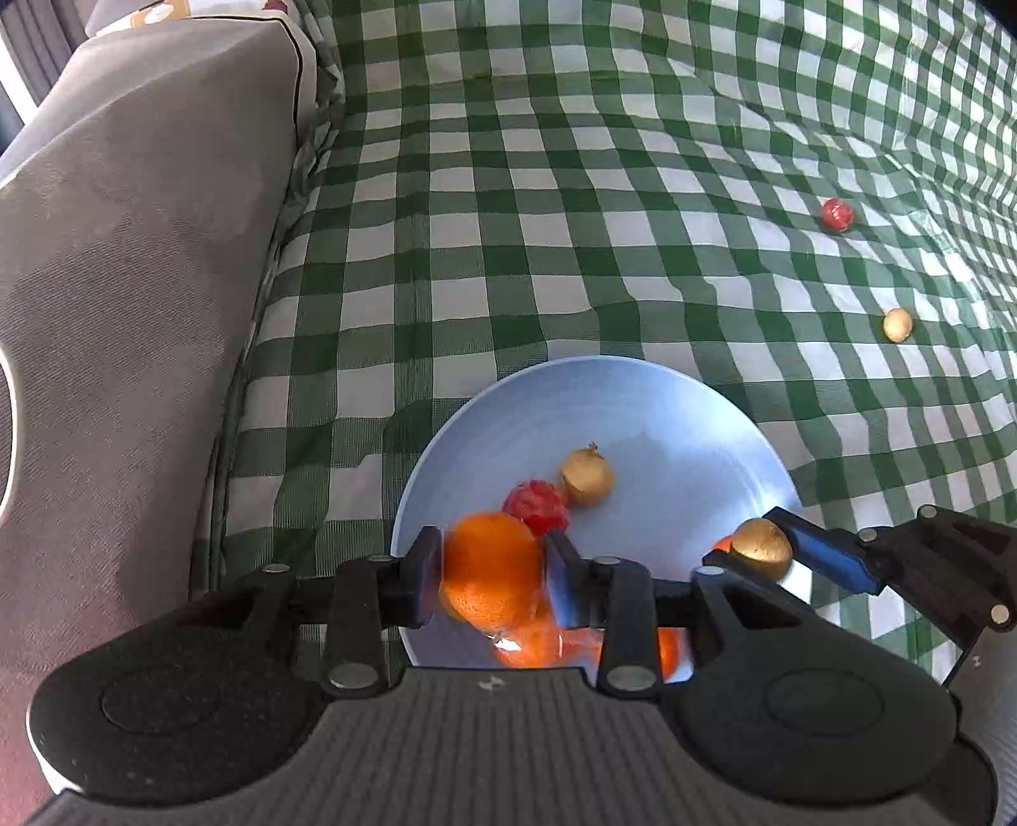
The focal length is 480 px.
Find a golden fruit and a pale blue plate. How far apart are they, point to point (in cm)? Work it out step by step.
Golden fruit: at (586, 476), depth ~ 20.9 cm
Pale blue plate: at (667, 406), depth ~ 23.2 cm
Offset in the image plane ~ 5.7 cm
Depth offset = 23.2 - 20.9 = 2.3 cm
Distance = sqrt(offset in the image plane**2 + depth offset**2) = sqrt(5.7**2 + 2.3**2) = 6.1 cm
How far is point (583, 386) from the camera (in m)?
0.234
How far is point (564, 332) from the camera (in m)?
0.266
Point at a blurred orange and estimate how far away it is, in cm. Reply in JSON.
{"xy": [492, 566], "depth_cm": 12.8}
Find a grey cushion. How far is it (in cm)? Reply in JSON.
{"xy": [145, 255], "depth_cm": 15.3}
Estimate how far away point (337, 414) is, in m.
0.240
